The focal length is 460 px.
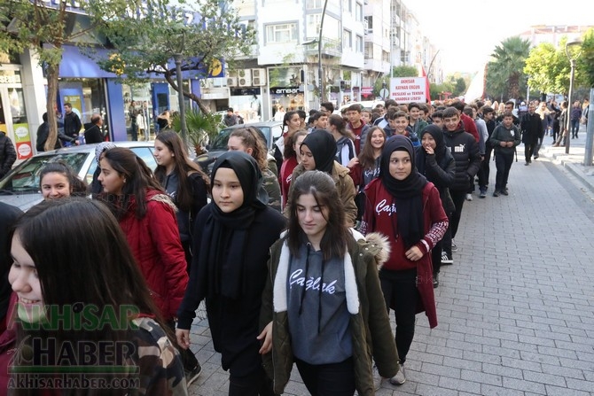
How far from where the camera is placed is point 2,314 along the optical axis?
203 cm

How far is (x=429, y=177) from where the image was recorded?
5176mm

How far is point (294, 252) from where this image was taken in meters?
2.47

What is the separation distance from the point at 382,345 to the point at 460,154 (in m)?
5.17

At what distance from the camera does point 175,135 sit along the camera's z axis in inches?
156

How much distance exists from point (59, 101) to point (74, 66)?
1.30 meters

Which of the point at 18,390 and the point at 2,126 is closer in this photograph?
the point at 18,390

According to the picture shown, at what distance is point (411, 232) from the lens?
3420 millimetres

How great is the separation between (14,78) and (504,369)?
15354mm

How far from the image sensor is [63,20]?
898cm

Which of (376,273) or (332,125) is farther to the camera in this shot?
(332,125)

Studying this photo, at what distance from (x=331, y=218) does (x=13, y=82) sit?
588 inches

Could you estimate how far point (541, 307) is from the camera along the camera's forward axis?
5.02 metres

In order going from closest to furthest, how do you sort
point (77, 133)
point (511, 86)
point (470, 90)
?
point (77, 133), point (470, 90), point (511, 86)

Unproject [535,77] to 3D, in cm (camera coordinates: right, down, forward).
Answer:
(1256, -634, 2439)

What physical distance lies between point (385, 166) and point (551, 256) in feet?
14.7

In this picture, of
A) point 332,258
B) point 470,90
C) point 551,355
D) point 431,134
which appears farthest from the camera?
point 470,90

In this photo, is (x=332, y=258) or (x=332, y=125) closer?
(x=332, y=258)

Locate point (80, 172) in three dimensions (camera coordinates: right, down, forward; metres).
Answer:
(-2.90, -0.34, 6.20)

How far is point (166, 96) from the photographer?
22.3m

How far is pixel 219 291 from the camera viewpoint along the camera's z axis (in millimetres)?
2609

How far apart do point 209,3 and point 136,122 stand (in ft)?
26.2

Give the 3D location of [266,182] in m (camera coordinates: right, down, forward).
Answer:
(-0.28, -0.14, 4.20)
